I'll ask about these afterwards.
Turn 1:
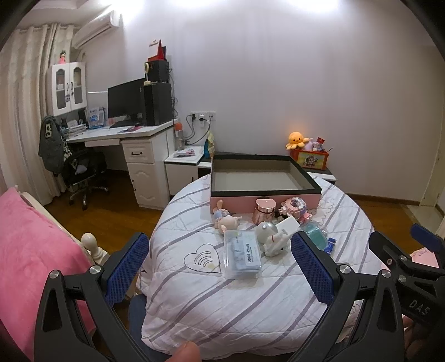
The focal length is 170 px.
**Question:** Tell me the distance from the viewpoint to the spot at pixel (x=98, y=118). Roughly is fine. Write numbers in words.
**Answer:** one thousand seven hundred six millimetres

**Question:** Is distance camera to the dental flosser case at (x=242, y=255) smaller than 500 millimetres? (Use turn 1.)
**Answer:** yes

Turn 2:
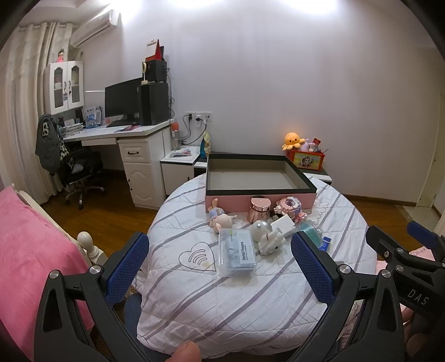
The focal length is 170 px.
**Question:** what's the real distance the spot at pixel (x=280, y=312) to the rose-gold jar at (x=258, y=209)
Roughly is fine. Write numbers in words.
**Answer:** two hundred eleven millimetres

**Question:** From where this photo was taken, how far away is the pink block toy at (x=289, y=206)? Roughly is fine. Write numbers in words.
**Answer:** three hundred sixty-one millimetres

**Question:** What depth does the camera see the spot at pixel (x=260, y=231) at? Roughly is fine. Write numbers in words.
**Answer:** two hundred ninety-nine millimetres

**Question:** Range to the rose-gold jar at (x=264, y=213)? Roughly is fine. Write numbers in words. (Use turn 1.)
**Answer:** three hundred forty-five millimetres

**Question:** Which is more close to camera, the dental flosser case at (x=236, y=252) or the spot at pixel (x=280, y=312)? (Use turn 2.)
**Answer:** the spot at pixel (x=280, y=312)

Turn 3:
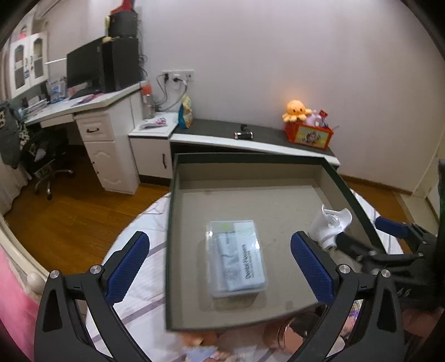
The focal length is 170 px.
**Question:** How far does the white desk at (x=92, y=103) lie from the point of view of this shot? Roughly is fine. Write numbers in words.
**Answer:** six hundred ninety-two millimetres

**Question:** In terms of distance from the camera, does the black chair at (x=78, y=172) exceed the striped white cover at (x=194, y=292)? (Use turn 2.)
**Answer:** yes

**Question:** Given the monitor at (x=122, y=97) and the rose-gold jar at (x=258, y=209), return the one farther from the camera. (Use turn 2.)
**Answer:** the monitor

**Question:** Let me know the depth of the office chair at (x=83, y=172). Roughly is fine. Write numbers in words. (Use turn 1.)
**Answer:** one thousand three hundred eighty-one millimetres

